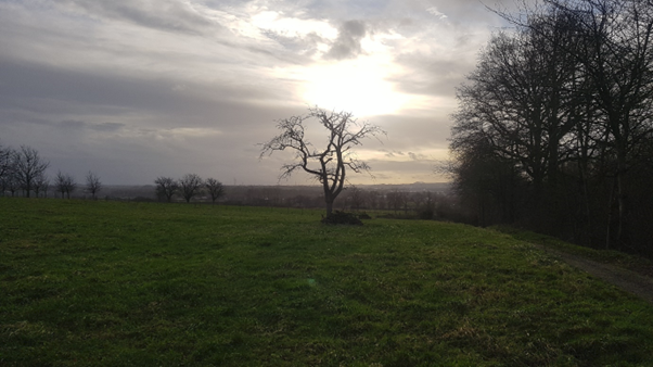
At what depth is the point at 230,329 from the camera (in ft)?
24.9

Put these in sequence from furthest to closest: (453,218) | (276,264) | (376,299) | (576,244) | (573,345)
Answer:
(453,218) > (576,244) > (276,264) > (376,299) > (573,345)

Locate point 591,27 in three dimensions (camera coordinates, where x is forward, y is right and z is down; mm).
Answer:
(10383, 7105, -4170)

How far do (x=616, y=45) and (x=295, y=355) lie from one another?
11390 millimetres

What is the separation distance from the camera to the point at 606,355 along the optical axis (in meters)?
6.05

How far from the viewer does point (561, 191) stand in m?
22.4

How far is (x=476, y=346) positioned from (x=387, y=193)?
210 ft

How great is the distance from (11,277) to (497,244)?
55.3ft

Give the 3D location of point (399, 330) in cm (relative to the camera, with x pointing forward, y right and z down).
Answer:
(746, 141, 283)

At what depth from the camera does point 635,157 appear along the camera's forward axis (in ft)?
44.7

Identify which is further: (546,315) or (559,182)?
(559,182)

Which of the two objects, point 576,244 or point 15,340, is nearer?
point 15,340

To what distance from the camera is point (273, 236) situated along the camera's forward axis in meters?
19.3

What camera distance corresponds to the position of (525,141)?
2692cm

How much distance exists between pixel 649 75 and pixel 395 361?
1075cm

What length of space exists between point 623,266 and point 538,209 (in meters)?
13.4

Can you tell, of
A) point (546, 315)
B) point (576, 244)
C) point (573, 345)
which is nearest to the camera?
point (573, 345)

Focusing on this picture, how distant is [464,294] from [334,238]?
1065cm

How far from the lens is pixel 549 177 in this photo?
2469cm

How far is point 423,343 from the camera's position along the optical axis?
681 cm

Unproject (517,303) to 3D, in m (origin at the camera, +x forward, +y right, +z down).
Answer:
(8.42, 4.16, 2.60)

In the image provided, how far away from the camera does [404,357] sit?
20.8 ft
